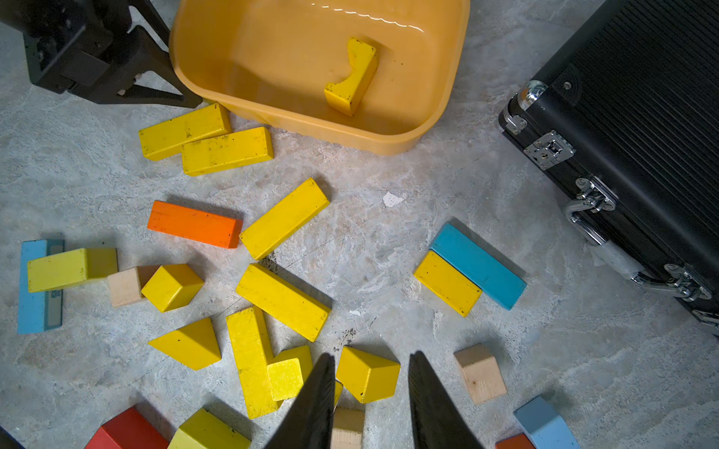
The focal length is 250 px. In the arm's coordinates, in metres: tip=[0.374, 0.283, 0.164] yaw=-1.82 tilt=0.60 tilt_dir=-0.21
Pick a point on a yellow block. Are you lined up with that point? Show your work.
Yellow block: pixel (368, 375)
Going straight down, the gripper lands at: (369, 299)
Offset right in the image: about 0.000 m
Offset up in the image: about -0.055 m
Image right, in the arm's axes = (cos(yaw), sin(yaw)) = (cos(-1.82), sin(-1.82)) = (-0.247, -0.969)
Image up, in the arm's axes = (-sin(yaw), cos(yaw)) = (0.969, -0.247)
Move = offset right * image right + offset up * image up = 0.000 * (-0.247, -0.969) + (-0.055) * (0.969, -0.247) = (-0.053, 0.014) m
Goal = tip + move = (0.374, 0.283) + (-0.053, 0.014) = (0.321, 0.297) m
Length of the move = sqrt((-0.053)^2 + 0.014^2) = 0.055 m
Lined up (within 0.02 m)? 0.055 >= 0.02, so no
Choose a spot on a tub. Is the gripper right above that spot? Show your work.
Tub: pixel (393, 142)
Going straight down, the gripper lands at: (369, 299)
Offset right in the image: about 0.018 m
Offset up in the image: about 0.122 m
Image right, in the arm's axes = (cos(yaw), sin(yaw)) = (cos(-1.82), sin(-1.82)) = (-0.247, -0.969)
Image up, in the arm's axes = (-sin(yaw), cos(yaw)) = (0.969, -0.247)
Move = offset right * image right + offset up * image up = 0.018 * (-0.247, -0.969) + 0.122 * (0.969, -0.247) = (0.114, -0.048) m
Goal = tip + move = (0.374, 0.283) + (0.114, -0.048) = (0.488, 0.235) m
Length of the move = sqrt(0.114^2 + (-0.048)^2) = 0.124 m
Lined up (within 0.02 m)? 0.124 >= 0.02, so no
